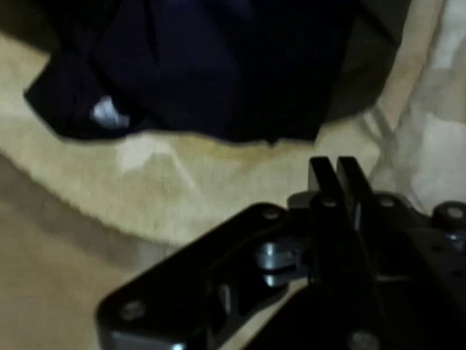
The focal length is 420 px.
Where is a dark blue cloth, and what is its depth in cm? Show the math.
Pixel: (215, 70)
Endpoints: (61, 41), (346, 41)
Size in pixels = 346 - 61 = 285 px
Actual size ~ 18.9 cm
Distance = focal length * actual size / size in pixels = 420 * 18.9 / 285 = 27.9 cm
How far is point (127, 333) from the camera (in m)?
0.08
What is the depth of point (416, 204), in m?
0.23
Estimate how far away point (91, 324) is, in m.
0.08
